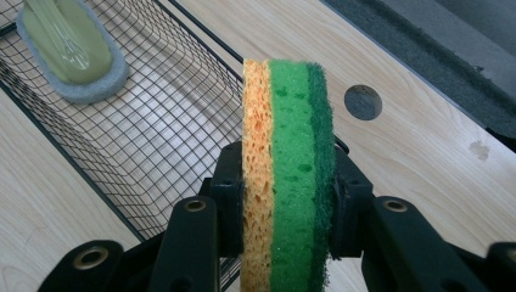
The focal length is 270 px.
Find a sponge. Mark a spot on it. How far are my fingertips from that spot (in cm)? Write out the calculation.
Where the fingertips would meet: at (278, 161), depth ≈ 11.2 cm
Sponge: at (287, 138), depth ≈ 7.8 cm
Ahead = object depth - fingertip depth = 7.8 - 11.2 = -3.4 cm
Right of the fingertips ≈ 0.0 cm
Down from the fingertips ≈ -0.9 cm
Distance = √(ahead² + right² + down²) = √((-3.4)² + 0.0² + (-0.9)²) = 3.5 cm
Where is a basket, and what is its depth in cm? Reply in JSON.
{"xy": [142, 140], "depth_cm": 28.4}
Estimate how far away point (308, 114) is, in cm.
8.0
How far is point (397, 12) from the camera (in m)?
1.195
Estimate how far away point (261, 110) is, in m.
0.081
